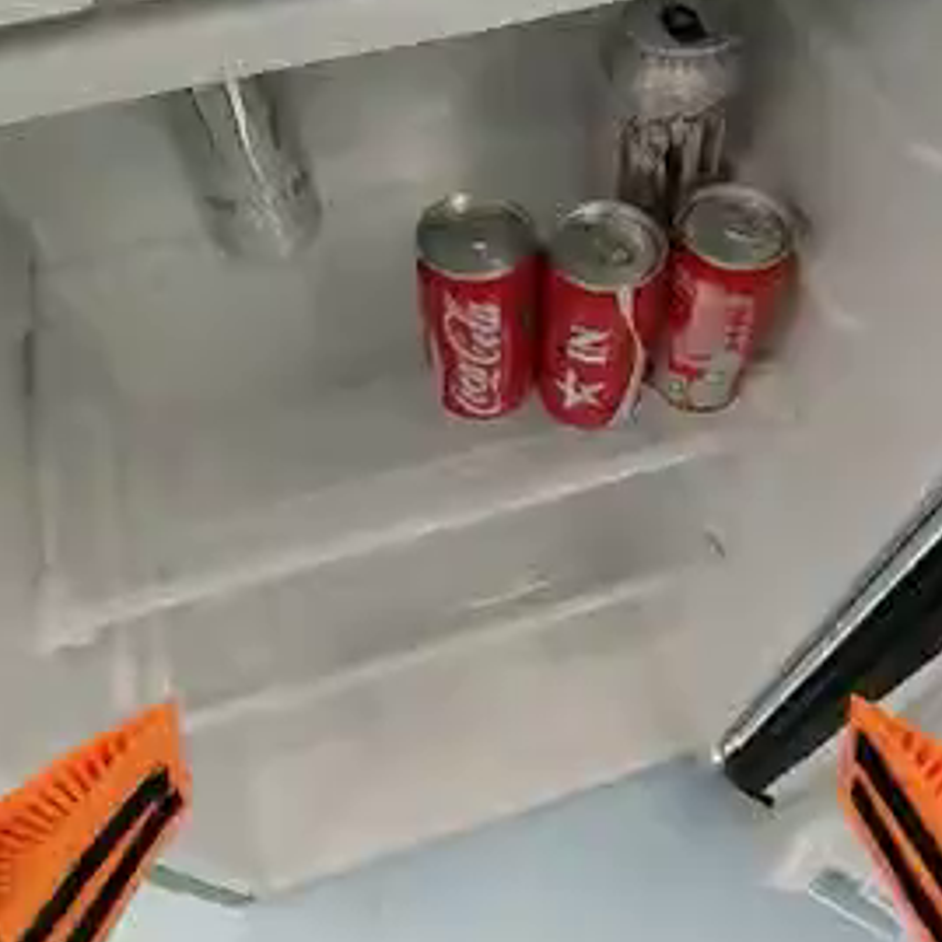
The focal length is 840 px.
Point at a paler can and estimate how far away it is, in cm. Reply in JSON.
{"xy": [607, 246], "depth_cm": 36.0}
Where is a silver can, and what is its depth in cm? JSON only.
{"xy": [677, 54], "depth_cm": 34.8}
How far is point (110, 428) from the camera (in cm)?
52.5
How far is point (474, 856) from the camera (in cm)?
70.6
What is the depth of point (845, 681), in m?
0.511
